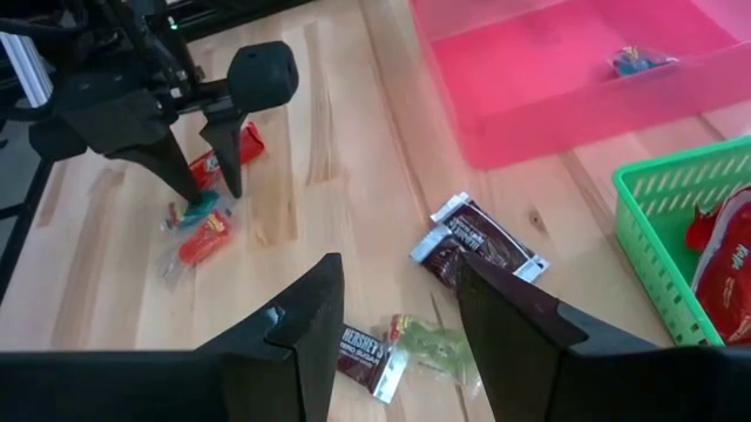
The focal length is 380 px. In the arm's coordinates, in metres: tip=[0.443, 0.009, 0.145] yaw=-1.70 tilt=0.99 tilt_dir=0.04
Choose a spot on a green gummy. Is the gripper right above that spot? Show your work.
Green gummy: at (437, 347)
Spot straight below the gripper: (453, 376)
Error right in the picture ≈ -0.007 m
Error up in the picture ≈ 0.016 m
Picture right, in the arm's axes = (cos(yaw), sin(yaw)) = (cos(-1.70), sin(-1.70)) = (-0.129, -0.992)
Picture up, in the arm's axes = (-sin(yaw), cos(yaw)) = (0.992, -0.129)
Move = error right × picture right + error up × picture up = -0.007 × (-0.129, -0.992) + 0.016 × (0.992, -0.129) = (0.017, 0.005) m
Target = tip + move = (0.443, 0.009) + (0.017, 0.005) = (0.460, 0.014) m
Length of the move = √(0.017² + 0.005²) = 0.018 m
Lined up (within 0.02 m)? 0.018 < 0.02, so yes
